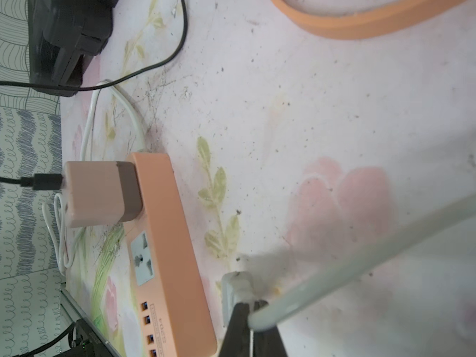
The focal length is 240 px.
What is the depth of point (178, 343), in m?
0.16
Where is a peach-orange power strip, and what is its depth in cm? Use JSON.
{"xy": [170, 258], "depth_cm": 17.8}
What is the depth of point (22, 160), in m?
0.55
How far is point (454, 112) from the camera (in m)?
0.08
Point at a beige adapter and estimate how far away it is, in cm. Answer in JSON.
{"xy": [101, 192], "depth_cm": 16.8}
